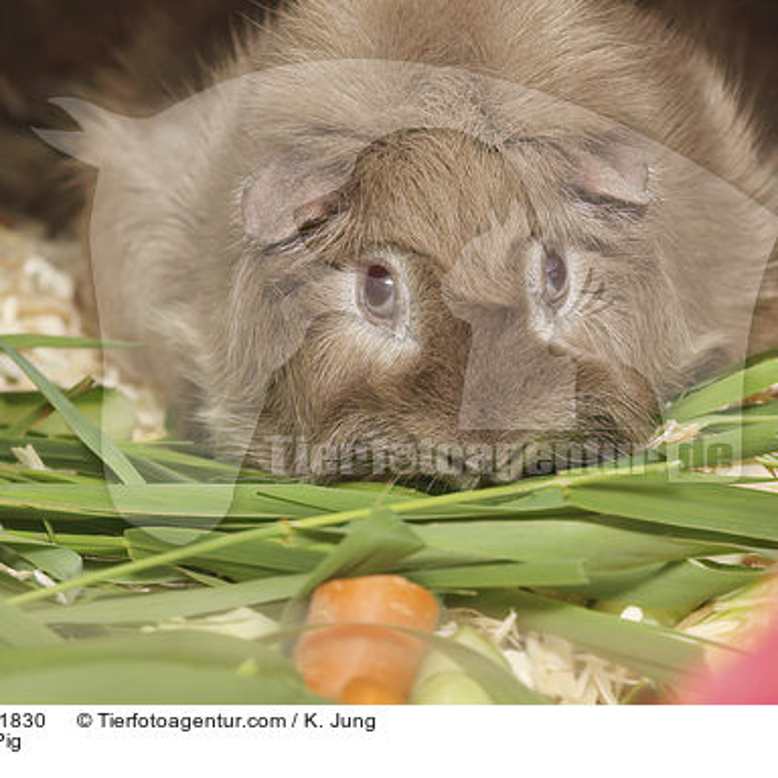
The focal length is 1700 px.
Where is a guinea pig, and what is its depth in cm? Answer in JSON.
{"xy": [458, 215], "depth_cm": 25.6}
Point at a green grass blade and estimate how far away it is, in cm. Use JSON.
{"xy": [67, 412], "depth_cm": 27.8}
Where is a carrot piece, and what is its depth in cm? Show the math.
Location: (365, 643)
Edge pixels: (308, 687), (420, 586)
Size in the image = √((420 − 308)² + (687 − 586)²) = 151 px
Real size ≈ 2.1 cm
Distance from the camera = focal length × real size ÷ size in the image = 1700 × 2.1 ÷ 151 = 23.6 cm
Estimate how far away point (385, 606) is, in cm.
23.9
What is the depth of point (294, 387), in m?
0.273
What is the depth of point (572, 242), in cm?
26.3
